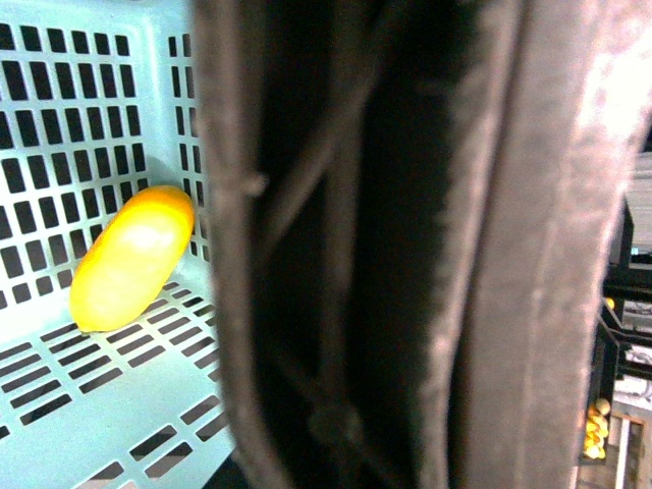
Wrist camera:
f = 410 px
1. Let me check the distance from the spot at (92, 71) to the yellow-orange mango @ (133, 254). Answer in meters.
0.121 m
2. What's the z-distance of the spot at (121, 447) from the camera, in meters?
0.215 m
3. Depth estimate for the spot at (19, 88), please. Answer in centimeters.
23.3 cm
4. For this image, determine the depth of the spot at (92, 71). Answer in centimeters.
26.0 cm
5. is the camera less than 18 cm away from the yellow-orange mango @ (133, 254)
no
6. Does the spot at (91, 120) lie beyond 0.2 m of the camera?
yes
